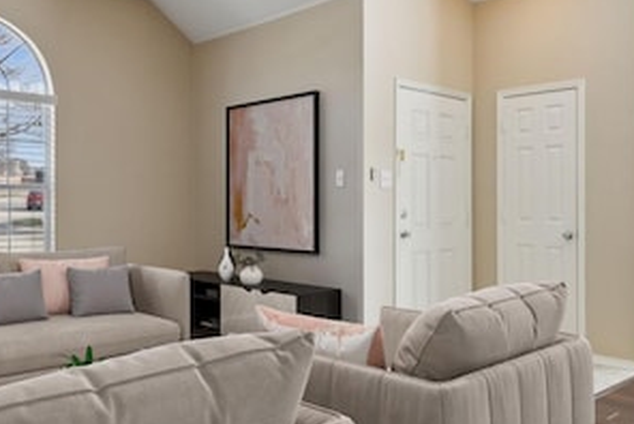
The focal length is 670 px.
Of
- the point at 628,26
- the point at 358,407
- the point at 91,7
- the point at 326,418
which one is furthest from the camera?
the point at 91,7

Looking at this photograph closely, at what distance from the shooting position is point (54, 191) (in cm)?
535

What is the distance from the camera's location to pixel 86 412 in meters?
1.08

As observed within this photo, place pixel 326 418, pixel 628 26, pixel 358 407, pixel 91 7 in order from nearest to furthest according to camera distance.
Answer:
pixel 326 418 → pixel 358 407 → pixel 628 26 → pixel 91 7

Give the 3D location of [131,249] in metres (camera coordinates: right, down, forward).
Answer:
(-1.61, 0.32, 5.81)

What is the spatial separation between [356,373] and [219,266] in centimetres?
377

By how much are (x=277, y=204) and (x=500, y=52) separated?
7.20ft

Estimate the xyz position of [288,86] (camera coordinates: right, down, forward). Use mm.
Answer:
(-231, -991, 5284)

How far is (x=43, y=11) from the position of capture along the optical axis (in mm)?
5284

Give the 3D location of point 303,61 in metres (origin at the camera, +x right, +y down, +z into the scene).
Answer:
(-0.11, -1.16, 5.15)

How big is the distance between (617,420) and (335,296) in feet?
6.44

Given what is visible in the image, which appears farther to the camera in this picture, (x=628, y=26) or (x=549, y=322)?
(x=628, y=26)

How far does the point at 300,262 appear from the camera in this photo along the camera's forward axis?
17.0 feet

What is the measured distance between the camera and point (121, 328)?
3.94 m

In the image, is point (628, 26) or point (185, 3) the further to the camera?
point (185, 3)

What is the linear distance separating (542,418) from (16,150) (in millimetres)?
4540

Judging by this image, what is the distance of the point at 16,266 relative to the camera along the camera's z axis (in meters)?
4.21

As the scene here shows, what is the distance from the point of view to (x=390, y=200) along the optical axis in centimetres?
488

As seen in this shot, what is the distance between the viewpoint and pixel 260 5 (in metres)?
5.31

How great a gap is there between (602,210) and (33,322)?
3.89m

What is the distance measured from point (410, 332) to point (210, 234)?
14.3 ft

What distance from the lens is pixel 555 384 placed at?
2.07 meters

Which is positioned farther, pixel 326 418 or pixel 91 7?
pixel 91 7
